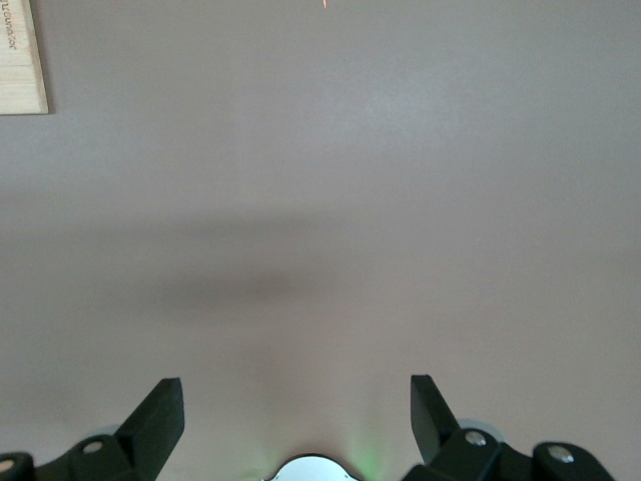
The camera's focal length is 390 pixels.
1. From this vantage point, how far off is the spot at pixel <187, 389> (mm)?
671 millimeters
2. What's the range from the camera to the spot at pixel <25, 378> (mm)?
671 millimeters
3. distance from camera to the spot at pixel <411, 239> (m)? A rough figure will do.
0.61 meters
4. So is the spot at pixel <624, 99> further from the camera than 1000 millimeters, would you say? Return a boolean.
false
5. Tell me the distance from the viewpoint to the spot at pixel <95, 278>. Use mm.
628 millimeters
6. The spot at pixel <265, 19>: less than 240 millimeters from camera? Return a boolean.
false
